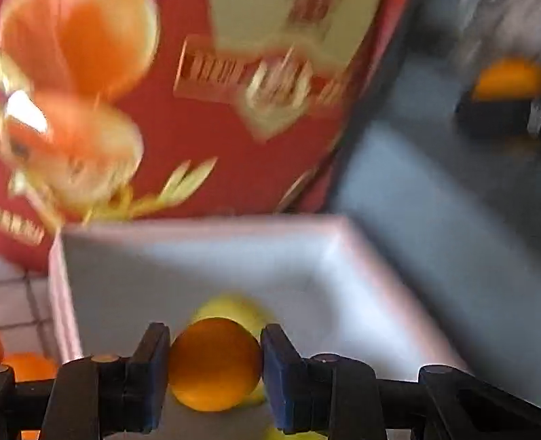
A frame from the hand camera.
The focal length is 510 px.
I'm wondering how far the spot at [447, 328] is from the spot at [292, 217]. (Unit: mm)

134mm.

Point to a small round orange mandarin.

[214, 364]

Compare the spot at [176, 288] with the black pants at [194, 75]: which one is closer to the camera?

No black pants in this image.

